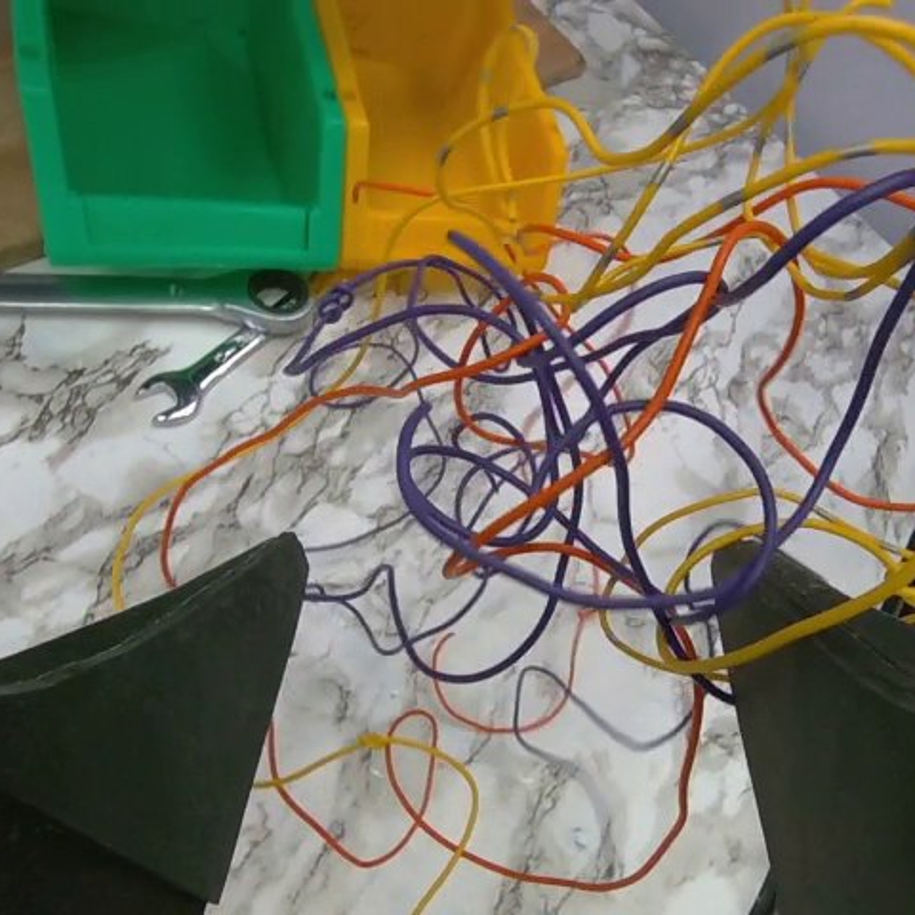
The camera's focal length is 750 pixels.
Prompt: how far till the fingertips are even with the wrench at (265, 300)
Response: About 21.4 cm.

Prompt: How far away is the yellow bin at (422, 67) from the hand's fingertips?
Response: About 42.4 cm.

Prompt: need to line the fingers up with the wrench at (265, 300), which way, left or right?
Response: Left.

